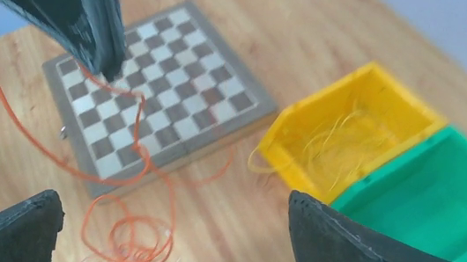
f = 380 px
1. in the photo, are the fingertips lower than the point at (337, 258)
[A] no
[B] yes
[A]
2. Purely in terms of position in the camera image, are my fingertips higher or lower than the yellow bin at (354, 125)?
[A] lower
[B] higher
[A]
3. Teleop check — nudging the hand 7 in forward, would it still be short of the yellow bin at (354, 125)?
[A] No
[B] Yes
[B]
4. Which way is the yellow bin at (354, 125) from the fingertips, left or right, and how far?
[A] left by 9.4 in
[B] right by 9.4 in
[B]
